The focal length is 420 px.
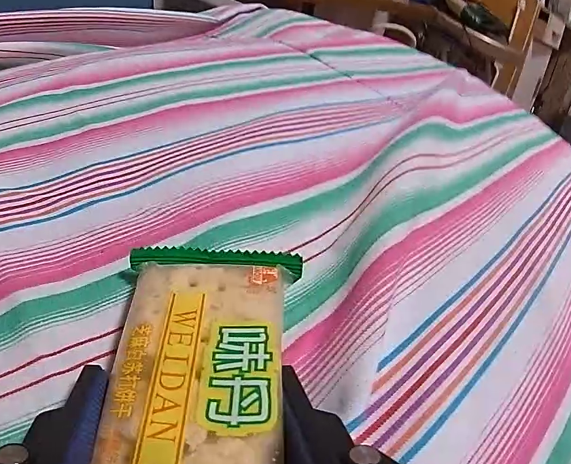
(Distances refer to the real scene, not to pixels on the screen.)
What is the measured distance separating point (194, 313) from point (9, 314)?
7.1 cm

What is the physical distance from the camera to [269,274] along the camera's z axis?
140 mm

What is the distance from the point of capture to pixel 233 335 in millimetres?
117

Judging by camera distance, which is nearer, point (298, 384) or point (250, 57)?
point (298, 384)

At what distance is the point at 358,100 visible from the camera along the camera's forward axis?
33.9cm

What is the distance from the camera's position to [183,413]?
0.10 metres

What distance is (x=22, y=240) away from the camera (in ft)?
0.50

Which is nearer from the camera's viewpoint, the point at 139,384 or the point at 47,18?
the point at 139,384

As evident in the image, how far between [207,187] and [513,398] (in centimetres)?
17.1

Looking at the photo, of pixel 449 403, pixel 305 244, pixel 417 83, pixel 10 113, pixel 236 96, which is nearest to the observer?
pixel 449 403

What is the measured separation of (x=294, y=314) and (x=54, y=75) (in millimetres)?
280

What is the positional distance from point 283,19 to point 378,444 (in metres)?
0.55

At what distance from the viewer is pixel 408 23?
3.447ft

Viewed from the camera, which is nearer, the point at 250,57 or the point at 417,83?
the point at 250,57

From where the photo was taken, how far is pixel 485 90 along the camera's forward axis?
0.50 meters

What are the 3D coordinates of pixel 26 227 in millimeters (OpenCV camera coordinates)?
(-113, -3, 159)

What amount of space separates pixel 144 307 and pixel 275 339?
0.04 meters

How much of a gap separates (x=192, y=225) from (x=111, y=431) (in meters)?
0.11

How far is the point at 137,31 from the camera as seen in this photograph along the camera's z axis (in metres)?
0.43

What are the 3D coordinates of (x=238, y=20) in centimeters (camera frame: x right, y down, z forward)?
(-5.2, -30.4, 54.3)

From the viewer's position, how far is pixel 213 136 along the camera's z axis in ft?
0.81

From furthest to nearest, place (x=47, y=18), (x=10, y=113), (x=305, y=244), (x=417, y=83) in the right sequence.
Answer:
(x=417, y=83), (x=47, y=18), (x=10, y=113), (x=305, y=244)

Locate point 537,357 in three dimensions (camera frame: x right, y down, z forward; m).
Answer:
(0.120, 0.053, 0.162)
